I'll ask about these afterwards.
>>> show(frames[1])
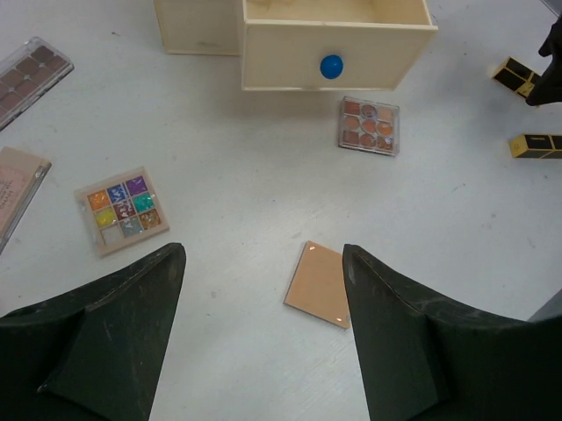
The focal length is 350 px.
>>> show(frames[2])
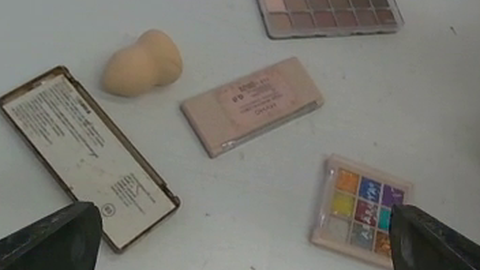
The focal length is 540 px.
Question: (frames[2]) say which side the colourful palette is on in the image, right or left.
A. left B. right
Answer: B

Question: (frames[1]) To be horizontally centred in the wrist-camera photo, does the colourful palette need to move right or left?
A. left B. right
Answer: B

